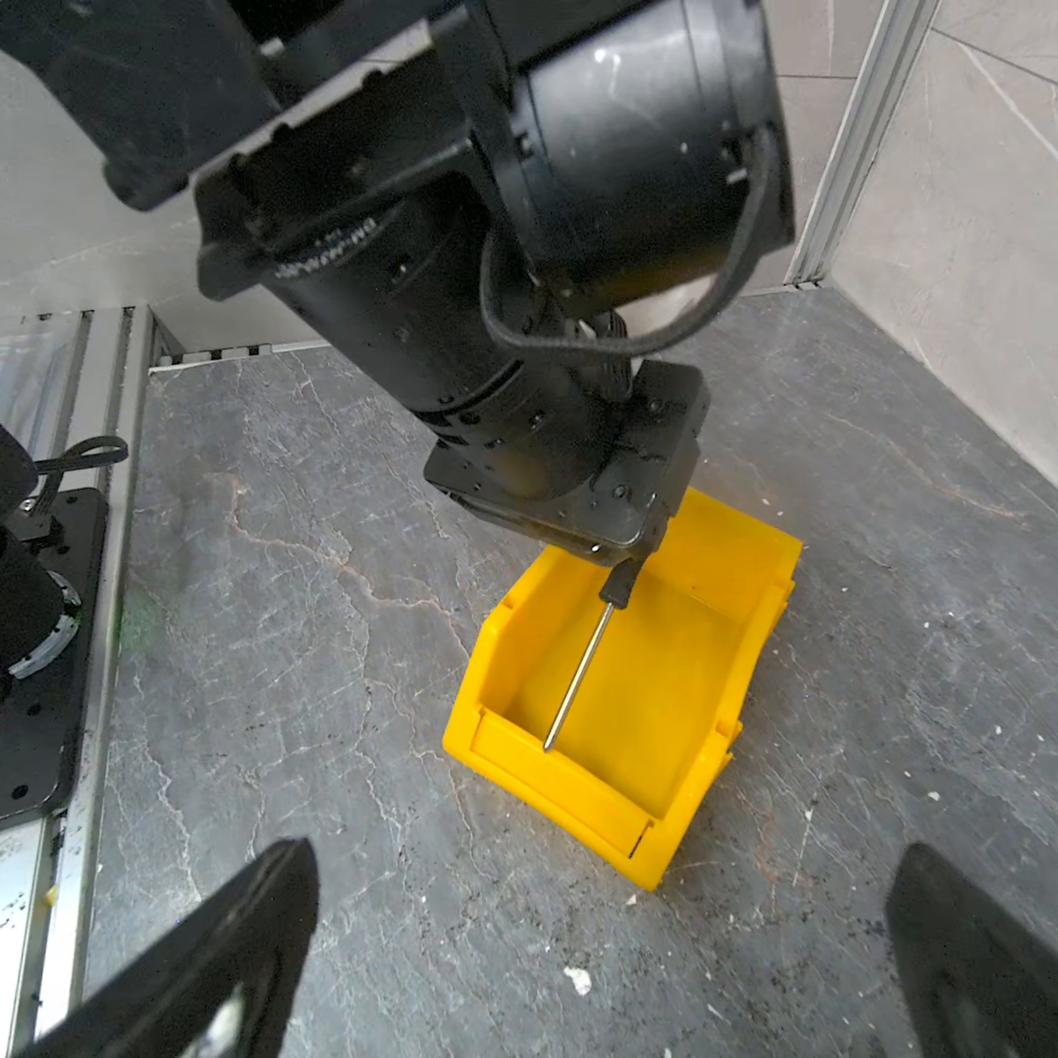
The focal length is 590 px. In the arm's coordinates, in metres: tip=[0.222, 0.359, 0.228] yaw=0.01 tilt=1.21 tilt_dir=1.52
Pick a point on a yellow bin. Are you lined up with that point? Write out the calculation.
Yellow bin: at (679, 641)
Going straight down, the gripper lands at: (526, 1015)
Error right in the picture ≈ 0.082 m
Error up in the picture ≈ 0.176 m
Picture right, in the arm's axes = (cos(yaw), sin(yaw)) = (cos(0.01), sin(0.01)) = (1.000, 0.010)
Picture up, in the arm's axes = (-sin(yaw), cos(yaw)) = (-0.010, 1.000)
Move = error right * picture right + error up * picture up = 0.082 * (1.000, 0.010) + 0.176 * (-0.010, 1.000) = (0.080, 0.177) m
Goal = tip + move = (0.222, 0.359) + (0.080, 0.177) = (0.302, 0.536) m
Distance to move = sqrt(0.080^2 + 0.177^2) = 0.194 m
Lined up (within 0.02 m)? 0.194 >= 0.02, so no
